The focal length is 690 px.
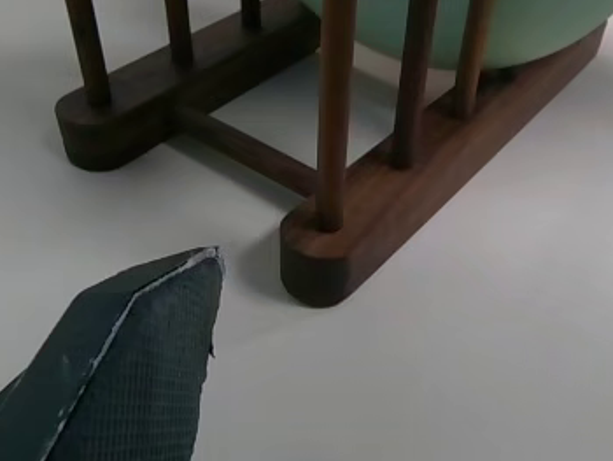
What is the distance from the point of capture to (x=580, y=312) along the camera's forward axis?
0.647 ft

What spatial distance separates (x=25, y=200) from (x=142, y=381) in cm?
16.7

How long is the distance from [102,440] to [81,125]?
7.08 inches

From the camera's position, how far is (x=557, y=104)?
281 millimetres

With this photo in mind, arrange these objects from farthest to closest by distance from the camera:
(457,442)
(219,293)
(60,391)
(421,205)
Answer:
(421,205), (457,442), (219,293), (60,391)

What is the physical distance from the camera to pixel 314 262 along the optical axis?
7.43 inches

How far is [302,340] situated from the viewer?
18.9 centimetres

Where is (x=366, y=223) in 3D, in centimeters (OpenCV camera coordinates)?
(1.8, -0.2, 19.8)

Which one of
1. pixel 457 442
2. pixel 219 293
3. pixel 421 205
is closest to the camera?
pixel 219 293

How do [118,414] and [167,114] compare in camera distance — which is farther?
[167,114]

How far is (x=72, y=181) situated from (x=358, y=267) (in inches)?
3.99

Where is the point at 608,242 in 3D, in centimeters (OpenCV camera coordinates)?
(10.0, 0.4, 22.0)

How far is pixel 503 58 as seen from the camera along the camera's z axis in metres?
0.237

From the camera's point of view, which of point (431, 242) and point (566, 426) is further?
point (431, 242)

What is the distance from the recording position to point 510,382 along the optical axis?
7.06 inches

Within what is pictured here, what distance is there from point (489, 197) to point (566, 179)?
1.32 inches

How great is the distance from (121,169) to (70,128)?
2.0cm

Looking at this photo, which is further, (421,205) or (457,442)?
(421,205)

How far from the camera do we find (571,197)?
0.237 metres

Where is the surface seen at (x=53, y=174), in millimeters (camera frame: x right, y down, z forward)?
(-82, -19, 238)

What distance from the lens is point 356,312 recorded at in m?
0.197

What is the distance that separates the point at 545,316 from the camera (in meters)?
0.197
